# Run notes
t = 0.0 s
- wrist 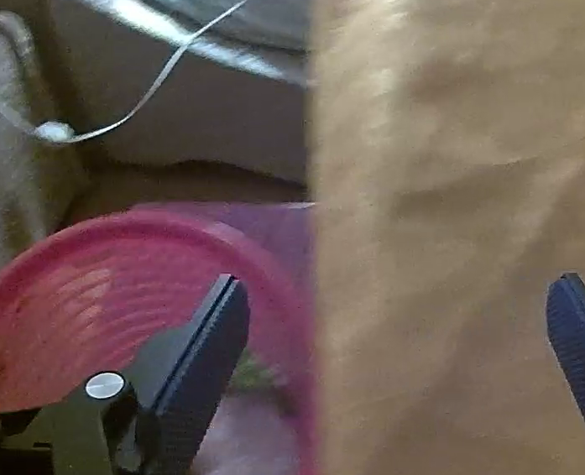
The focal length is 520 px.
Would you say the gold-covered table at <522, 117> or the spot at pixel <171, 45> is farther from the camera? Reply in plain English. Measured from the camera, the farther of the gold-covered table at <522, 117> and the spot at pixel <171, 45> is the spot at pixel <171, 45>.
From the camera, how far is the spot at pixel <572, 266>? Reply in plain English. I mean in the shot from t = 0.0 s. Seen from the camera, the spot at pixel <572, 266> lies at a depth of 0.164 metres.
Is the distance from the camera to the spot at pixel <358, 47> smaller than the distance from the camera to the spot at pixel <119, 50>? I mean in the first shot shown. yes
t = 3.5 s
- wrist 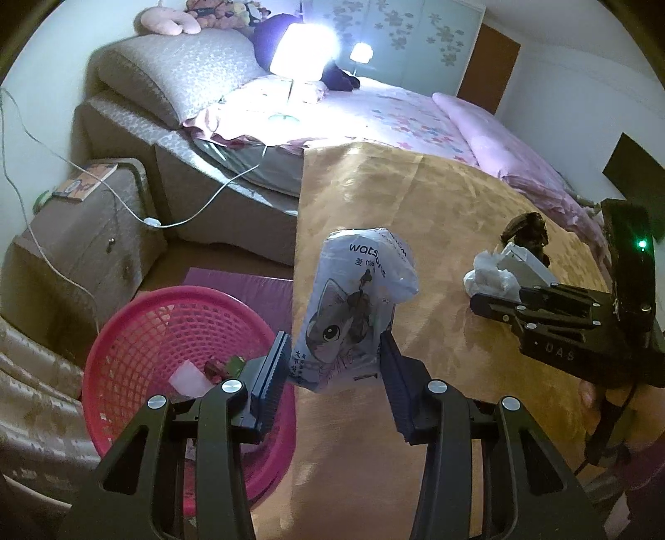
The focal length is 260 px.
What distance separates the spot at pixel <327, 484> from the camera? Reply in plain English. The distance from the camera to the spot at pixel <327, 484> is 0.103 metres.
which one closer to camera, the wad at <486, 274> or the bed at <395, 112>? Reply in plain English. Of the wad at <486, 274> and the bed at <395, 112>, the one in front from the camera's view is the wad.
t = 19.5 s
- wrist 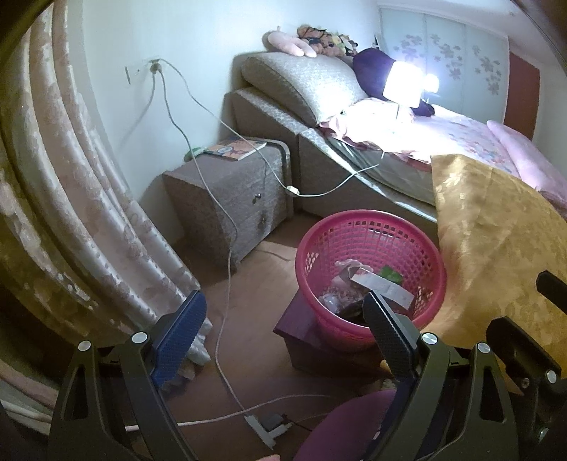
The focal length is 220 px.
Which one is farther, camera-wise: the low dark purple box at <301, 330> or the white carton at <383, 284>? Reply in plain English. Between the white carton at <383, 284> and the low dark purple box at <301, 330>, the one that lies farther from the camera is the low dark purple box.
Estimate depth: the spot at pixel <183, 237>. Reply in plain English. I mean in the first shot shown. The camera is separated from the spot at pixel <183, 237> by 0.270 metres.
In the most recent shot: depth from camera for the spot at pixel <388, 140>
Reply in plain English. The distance between the lens and the spot at pixel <388, 140> is 0.812 metres.
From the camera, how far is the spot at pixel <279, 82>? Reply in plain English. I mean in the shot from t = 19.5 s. The spot at pixel <279, 82> sits 0.842 metres from the camera.
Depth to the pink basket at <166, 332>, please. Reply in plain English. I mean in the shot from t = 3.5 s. Measured from the camera, the pink basket at <166, 332> is 0.237 metres away.
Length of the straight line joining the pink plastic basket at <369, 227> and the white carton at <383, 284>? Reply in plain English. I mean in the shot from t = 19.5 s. A straight line from the pink plastic basket at <369, 227> to the white carton at <383, 284> would be 0.097 metres long.
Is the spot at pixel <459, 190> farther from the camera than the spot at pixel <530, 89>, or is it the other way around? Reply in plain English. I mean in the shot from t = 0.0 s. Between the spot at pixel <459, 190> and the spot at pixel <530, 89>, the more distant from the lens is the spot at pixel <530, 89>.
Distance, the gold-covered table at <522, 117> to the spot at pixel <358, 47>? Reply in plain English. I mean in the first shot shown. The direct distance between the gold-covered table at <522, 117> and the spot at pixel <358, 47> works out to 0.109 metres.
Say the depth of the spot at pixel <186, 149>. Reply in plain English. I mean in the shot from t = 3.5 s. As far as I can tell, the spot at pixel <186, 149> is 0.640 metres from the camera.
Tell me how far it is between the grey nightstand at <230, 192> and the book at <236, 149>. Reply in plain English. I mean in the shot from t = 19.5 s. Measured in 3D, the distance from the grey nightstand at <230, 192> to the book at <236, 149> is 0.268 metres.
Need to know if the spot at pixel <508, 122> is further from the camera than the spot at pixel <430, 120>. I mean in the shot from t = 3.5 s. yes
